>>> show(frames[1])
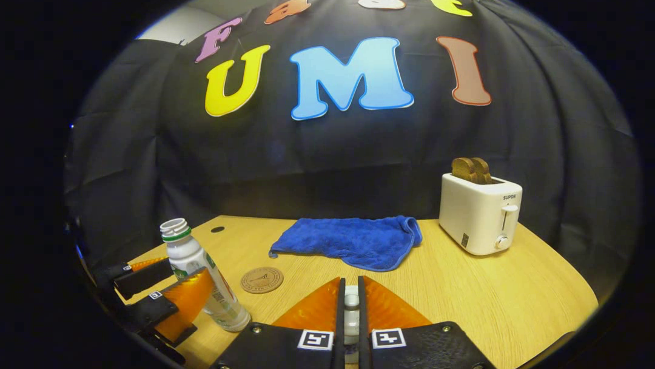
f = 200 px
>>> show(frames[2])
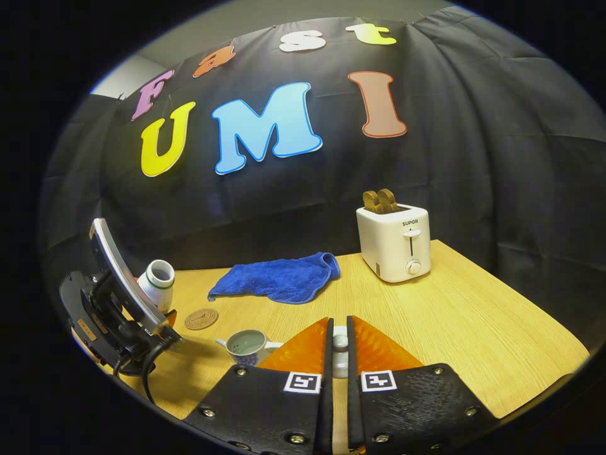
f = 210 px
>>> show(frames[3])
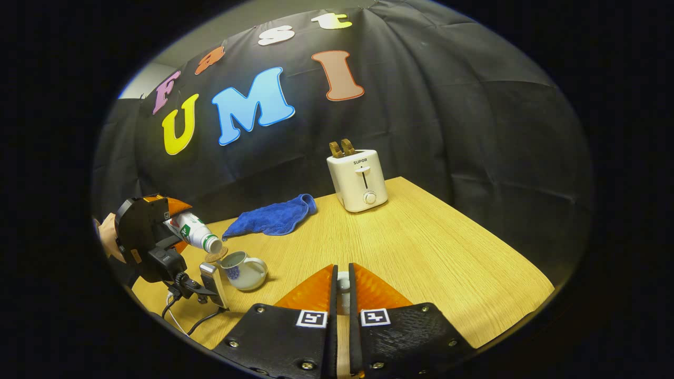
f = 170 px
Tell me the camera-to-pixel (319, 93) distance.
0.566 meters
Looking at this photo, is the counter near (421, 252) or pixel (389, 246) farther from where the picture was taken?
Pixel (389, 246)
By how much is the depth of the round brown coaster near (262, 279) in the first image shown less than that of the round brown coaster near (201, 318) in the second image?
0.052 meters
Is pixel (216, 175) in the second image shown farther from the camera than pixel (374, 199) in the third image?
Yes
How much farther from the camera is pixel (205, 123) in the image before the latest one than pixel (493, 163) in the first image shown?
0.151 meters
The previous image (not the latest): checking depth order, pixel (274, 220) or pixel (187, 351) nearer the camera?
Pixel (187, 351)
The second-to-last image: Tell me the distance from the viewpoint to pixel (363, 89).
0.524 meters
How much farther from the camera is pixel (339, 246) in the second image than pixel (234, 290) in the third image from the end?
0.360 meters
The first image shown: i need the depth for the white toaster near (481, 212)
0.274 meters
